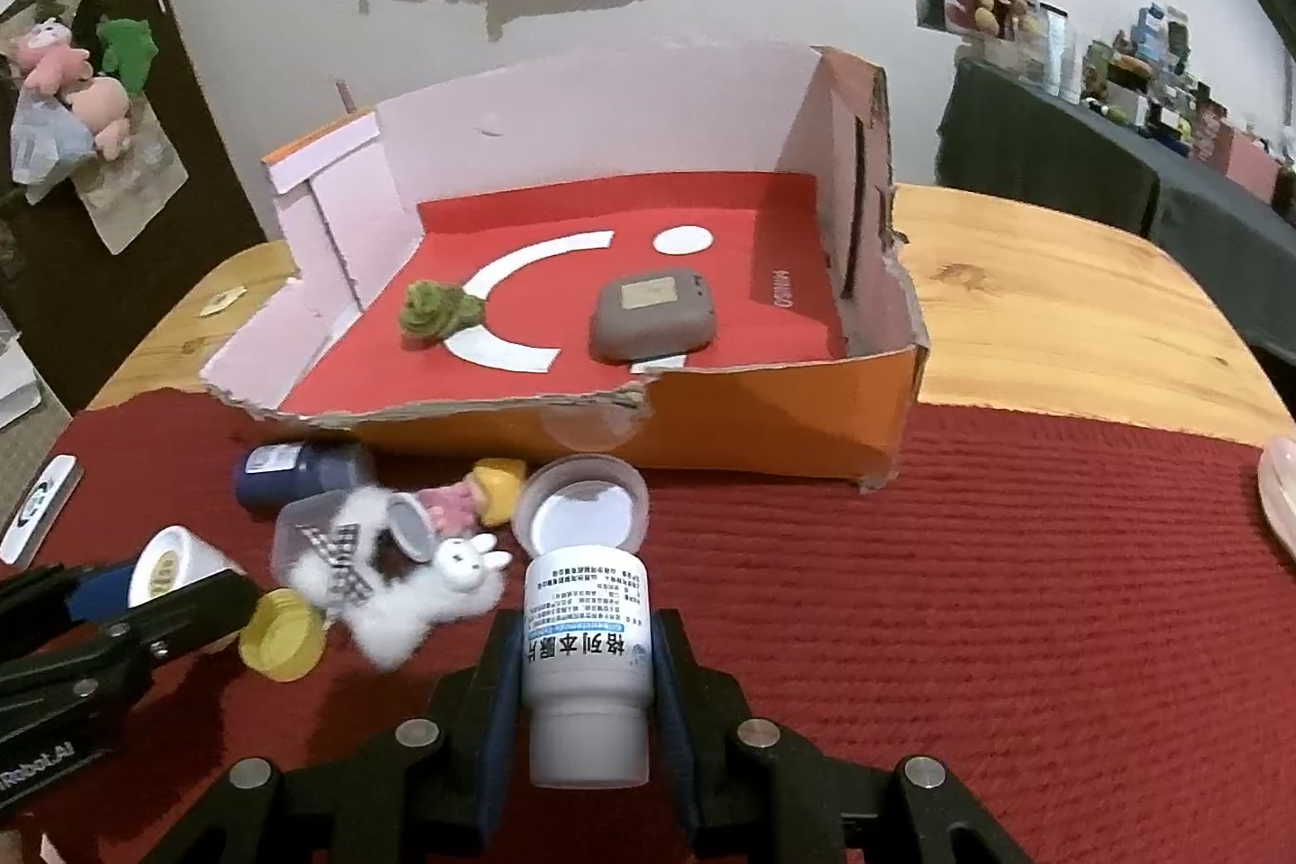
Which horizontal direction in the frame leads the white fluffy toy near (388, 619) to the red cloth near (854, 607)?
Right.
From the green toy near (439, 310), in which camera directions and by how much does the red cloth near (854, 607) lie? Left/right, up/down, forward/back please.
Right: 14.1cm; down: 11.4cm; back: 10.1cm.
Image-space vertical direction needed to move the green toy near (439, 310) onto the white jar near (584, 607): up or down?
Down.
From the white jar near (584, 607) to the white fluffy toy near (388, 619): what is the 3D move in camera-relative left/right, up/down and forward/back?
Left: 5.5cm; down: 1.4cm; forward: 4.1cm.
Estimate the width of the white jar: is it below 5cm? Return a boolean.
True
